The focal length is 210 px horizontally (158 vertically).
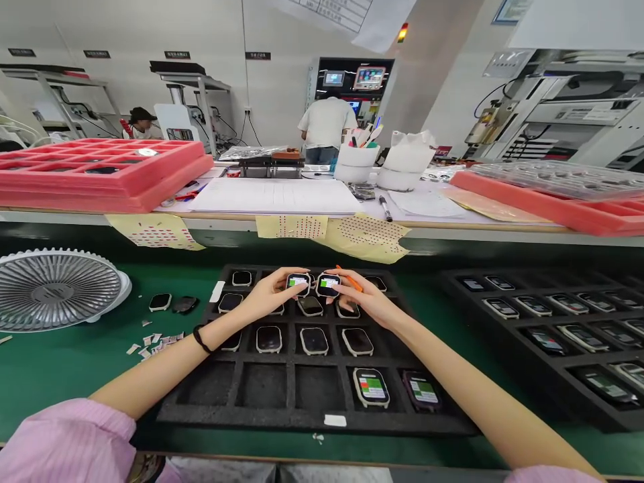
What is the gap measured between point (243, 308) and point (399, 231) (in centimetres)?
31.3

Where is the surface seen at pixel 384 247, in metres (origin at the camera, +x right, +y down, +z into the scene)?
(0.115, 0.016, 0.437)

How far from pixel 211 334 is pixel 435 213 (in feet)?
1.473

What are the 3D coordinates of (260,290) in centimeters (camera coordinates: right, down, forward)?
(-9.0, 9.6, 30.4)

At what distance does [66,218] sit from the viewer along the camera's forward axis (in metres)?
0.318

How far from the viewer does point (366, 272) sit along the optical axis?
0.499 metres

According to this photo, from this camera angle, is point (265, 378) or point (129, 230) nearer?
point (265, 378)

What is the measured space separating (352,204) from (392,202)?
9.2cm

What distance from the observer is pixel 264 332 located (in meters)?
0.325

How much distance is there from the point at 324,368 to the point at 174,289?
15.07 inches

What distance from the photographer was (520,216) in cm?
45.6

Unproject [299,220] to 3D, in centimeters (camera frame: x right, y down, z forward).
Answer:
(-3.9, -4.8, 36.7)

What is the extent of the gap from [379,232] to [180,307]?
441 mm

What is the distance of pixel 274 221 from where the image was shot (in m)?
0.362

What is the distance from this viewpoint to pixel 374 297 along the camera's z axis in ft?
1.096

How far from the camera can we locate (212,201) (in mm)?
360

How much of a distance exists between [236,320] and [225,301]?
0.329 ft

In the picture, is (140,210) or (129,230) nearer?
(140,210)

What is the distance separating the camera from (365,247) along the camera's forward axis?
43.4cm

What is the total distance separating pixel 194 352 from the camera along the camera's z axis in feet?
0.782
